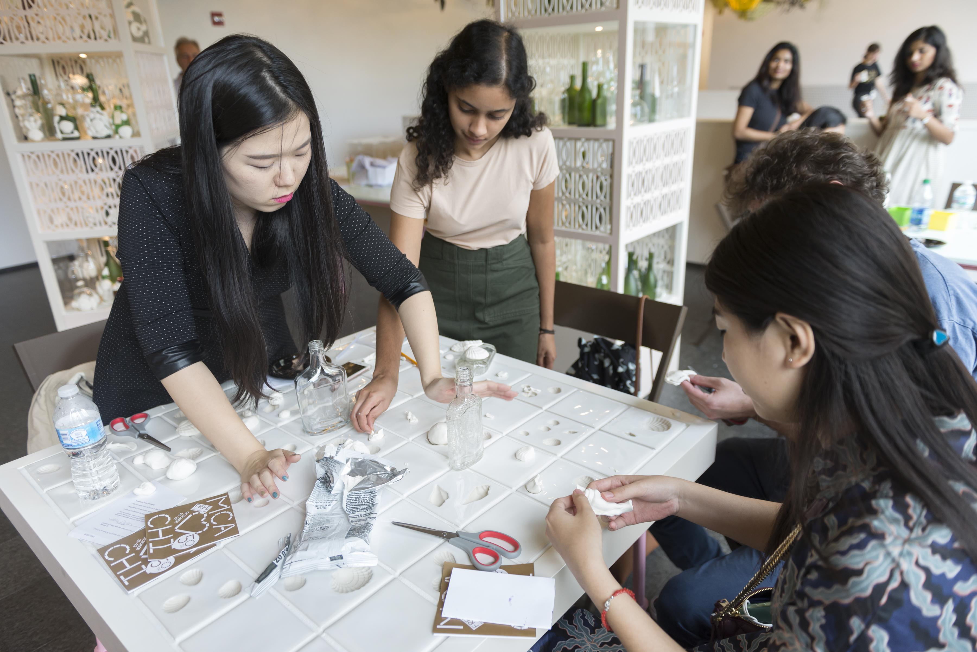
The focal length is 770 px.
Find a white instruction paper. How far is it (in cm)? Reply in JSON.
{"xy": [124, 515], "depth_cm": 124.0}
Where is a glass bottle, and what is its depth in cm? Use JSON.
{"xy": [464, 424], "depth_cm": 131.6}
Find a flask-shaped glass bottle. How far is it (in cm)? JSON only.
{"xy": [322, 393], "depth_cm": 150.0}
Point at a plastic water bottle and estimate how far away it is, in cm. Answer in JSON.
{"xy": [85, 444], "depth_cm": 126.1}
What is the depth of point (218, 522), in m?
1.208
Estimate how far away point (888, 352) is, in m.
0.931
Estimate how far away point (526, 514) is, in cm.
121.1
